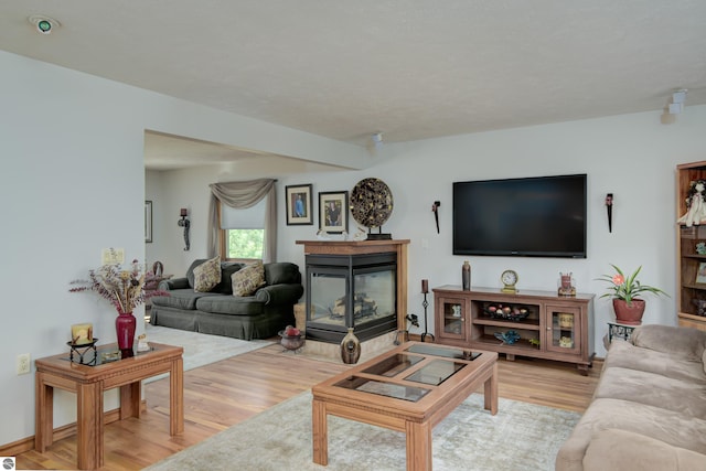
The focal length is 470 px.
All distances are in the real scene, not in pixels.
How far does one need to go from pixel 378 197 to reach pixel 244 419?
3313mm

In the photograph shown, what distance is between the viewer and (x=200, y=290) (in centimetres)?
677

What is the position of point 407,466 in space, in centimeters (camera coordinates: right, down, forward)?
(27, 115, 233)

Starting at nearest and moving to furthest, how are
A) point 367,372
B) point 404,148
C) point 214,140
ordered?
1. point 367,372
2. point 214,140
3. point 404,148

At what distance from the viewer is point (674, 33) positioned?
260cm

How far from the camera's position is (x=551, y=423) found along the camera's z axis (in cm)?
319

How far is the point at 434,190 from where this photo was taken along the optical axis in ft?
18.5

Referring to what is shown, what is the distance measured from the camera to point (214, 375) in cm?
437

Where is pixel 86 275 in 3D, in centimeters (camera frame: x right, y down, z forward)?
(-182, 27, 321)

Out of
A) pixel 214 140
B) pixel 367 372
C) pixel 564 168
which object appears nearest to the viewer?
pixel 367 372

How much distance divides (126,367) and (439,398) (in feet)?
6.04

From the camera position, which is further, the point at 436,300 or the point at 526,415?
the point at 436,300

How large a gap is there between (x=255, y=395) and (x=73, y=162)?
2.20m

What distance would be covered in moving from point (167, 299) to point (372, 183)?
3.33 metres

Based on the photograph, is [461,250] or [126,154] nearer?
[126,154]

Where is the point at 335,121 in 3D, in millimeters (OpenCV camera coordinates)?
(-170, -1128, 4652)

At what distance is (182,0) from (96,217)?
5.72 ft

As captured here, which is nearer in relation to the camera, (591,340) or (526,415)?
(526,415)

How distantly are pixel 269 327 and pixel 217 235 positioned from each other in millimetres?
2462

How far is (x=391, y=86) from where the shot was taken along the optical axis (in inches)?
139

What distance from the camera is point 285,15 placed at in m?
2.37

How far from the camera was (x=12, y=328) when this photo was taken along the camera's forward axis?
2.84 m

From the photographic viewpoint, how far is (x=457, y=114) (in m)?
4.40
